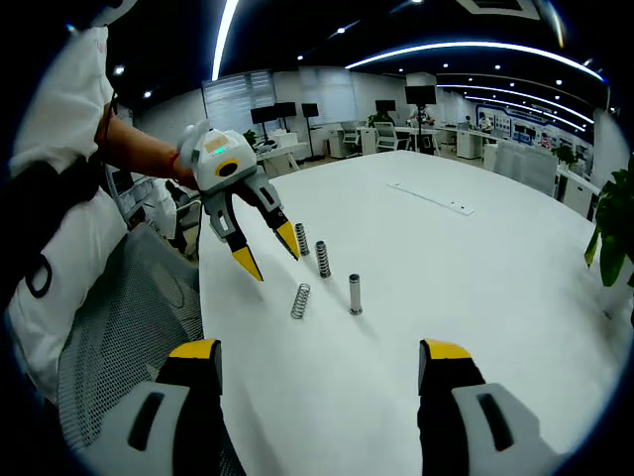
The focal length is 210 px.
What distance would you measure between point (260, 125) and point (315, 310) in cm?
488.6

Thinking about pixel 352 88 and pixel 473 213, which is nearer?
pixel 473 213

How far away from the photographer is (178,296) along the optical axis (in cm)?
31.0

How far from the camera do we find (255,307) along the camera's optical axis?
0.928 ft

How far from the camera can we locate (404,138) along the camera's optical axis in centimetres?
332.9

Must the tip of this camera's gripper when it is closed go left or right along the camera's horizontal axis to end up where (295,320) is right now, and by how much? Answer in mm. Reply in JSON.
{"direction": "left", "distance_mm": 37}

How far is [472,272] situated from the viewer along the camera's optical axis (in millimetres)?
267

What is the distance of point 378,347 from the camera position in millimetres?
206

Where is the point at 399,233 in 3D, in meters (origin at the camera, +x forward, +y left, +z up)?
(0.390, -0.154, 0.024)

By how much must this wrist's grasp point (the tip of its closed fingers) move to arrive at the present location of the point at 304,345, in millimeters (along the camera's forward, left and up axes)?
(97, 23, -54)

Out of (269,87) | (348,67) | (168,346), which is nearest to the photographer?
(168,346)

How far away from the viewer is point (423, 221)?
414mm

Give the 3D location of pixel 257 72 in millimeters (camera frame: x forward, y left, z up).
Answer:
(3377, 1457, 3934)

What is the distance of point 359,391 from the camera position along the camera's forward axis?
0.167 m

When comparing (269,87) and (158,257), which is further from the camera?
(269,87)

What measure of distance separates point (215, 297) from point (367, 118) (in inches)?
238.64

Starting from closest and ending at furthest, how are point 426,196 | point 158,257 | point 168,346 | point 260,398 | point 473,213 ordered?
point 260,398
point 168,346
point 158,257
point 473,213
point 426,196

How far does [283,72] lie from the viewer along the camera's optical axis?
11.829 ft

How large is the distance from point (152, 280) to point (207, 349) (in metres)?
0.293

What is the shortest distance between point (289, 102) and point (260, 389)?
16.501 ft

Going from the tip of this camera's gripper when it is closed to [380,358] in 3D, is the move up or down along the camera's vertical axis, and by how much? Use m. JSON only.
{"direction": "down", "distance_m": 0.059}

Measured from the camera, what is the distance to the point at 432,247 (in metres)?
0.336

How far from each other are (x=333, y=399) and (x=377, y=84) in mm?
6749

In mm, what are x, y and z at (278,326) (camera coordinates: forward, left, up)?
(250, 54, -104)

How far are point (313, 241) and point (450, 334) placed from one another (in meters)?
0.294

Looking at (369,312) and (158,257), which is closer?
(369,312)

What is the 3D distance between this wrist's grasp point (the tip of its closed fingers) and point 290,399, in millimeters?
107
